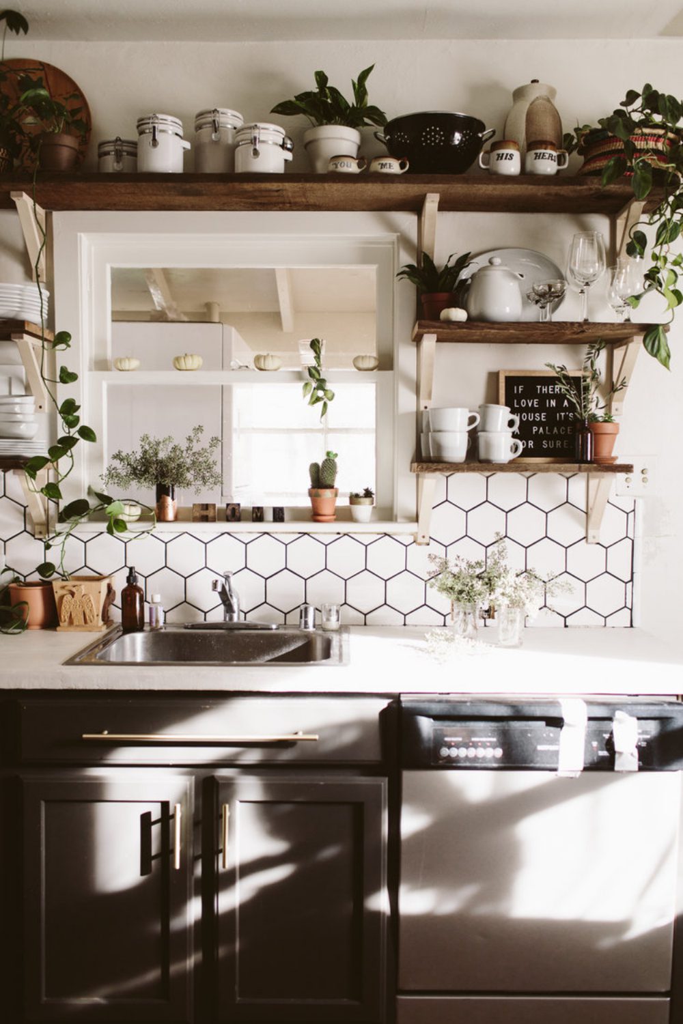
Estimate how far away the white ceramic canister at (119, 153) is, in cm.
217.2
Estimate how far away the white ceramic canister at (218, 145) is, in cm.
217.6
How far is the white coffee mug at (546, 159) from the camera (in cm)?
208.4
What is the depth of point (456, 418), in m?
2.109
